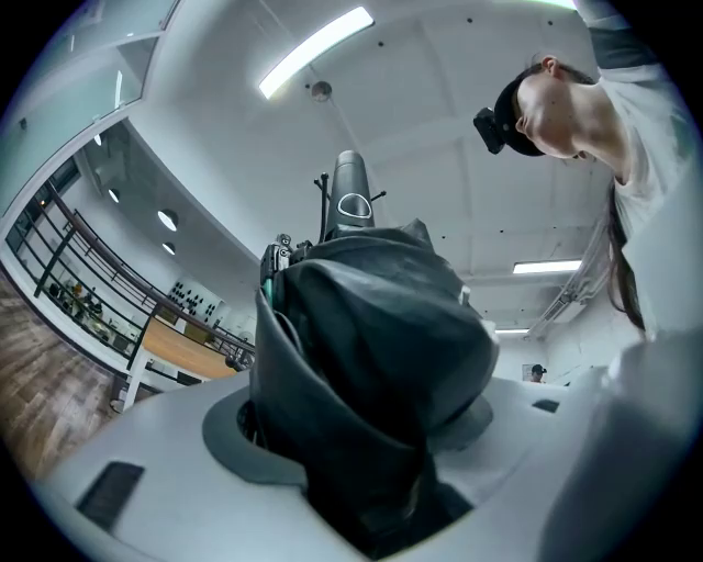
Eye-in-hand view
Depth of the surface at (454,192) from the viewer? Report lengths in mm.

2294 millimetres

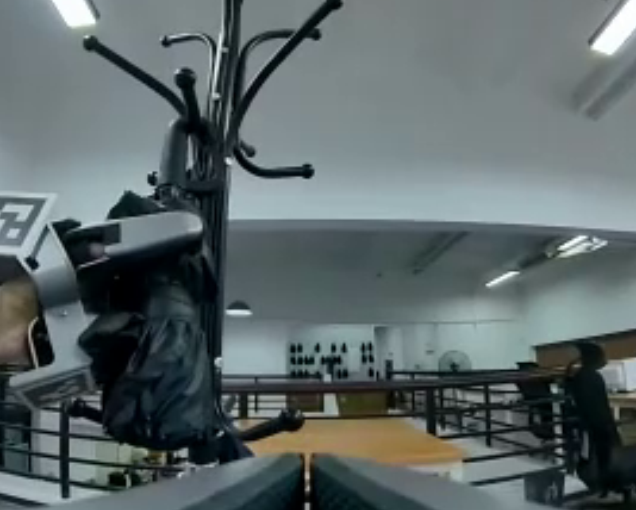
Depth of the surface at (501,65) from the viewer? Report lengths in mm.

2692 millimetres

